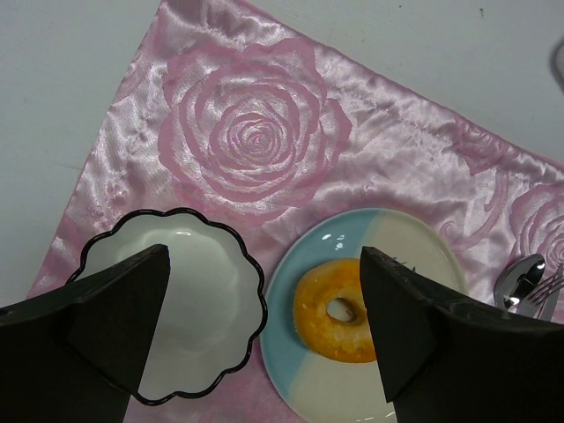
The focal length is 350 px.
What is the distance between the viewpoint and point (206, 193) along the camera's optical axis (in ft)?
0.950

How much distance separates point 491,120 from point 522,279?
0.543ft

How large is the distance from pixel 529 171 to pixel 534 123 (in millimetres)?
57

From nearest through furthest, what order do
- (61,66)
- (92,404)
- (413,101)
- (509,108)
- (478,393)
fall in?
(478,393) < (92,404) < (61,66) < (413,101) < (509,108)

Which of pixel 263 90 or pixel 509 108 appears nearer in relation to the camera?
pixel 263 90

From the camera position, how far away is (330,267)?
277 mm

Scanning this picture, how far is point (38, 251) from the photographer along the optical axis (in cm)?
26.4

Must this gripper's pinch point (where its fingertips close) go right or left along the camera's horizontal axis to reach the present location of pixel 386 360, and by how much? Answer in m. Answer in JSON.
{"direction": "right", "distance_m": 0.042}

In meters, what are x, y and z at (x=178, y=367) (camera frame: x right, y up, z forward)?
(-0.076, -0.121, 0.271)

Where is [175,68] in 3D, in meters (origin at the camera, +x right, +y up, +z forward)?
(-0.081, 0.120, 0.282)

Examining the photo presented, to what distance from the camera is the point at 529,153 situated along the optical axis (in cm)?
35.4

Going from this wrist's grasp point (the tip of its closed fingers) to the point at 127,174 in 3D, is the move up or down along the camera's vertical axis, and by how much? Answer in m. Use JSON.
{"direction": "up", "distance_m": 0.049}

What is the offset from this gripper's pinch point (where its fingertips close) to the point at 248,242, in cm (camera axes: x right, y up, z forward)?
(-1.7, -0.7, 14.7)

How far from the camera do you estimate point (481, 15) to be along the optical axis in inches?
13.89

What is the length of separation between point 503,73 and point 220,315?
374 millimetres

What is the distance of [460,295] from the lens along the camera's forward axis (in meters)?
0.090

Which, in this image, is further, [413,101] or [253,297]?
[413,101]

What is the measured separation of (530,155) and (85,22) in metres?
0.433

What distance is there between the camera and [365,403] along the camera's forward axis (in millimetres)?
321

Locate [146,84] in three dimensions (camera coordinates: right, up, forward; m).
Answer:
(-0.104, 0.106, 0.278)

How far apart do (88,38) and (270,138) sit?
0.164 meters

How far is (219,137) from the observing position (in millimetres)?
290

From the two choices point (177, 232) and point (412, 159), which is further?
point (412, 159)

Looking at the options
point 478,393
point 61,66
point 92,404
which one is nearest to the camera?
point 478,393

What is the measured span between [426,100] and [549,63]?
0.569ft

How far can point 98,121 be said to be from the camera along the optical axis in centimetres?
27.3

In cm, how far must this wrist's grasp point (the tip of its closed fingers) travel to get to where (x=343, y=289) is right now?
14.4
